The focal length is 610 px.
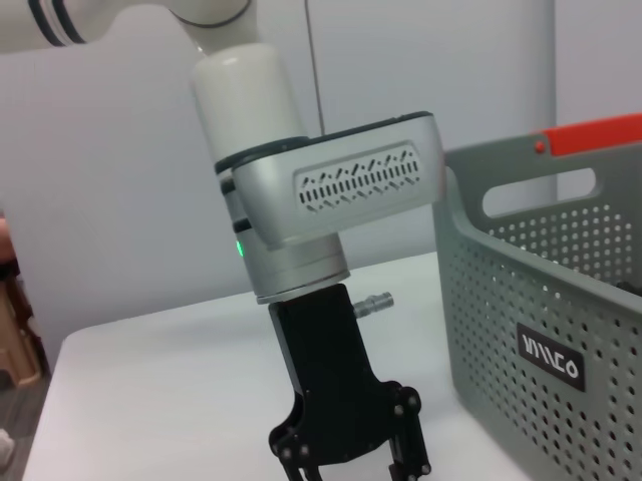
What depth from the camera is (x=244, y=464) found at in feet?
1.514

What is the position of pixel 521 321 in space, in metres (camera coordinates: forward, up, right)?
(0.359, -0.046, 0.114)

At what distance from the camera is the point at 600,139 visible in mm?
525

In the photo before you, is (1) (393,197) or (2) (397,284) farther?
(2) (397,284)

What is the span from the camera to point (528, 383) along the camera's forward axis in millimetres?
369

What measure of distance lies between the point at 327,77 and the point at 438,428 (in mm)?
477

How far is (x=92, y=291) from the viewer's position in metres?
0.788

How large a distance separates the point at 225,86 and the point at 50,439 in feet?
1.179

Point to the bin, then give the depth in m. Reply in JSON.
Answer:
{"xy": [522, 302], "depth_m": 0.352}

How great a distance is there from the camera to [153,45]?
72.1 cm

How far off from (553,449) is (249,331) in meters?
0.390

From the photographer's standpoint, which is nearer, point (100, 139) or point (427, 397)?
point (427, 397)

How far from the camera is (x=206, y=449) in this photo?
1.594 feet

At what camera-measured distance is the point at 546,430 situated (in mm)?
361

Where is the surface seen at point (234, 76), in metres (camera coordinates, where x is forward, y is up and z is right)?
(0.349, 0.095, -0.053)

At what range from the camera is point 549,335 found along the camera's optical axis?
0.335 meters

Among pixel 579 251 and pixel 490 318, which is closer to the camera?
pixel 490 318

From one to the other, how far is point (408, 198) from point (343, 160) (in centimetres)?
4.2
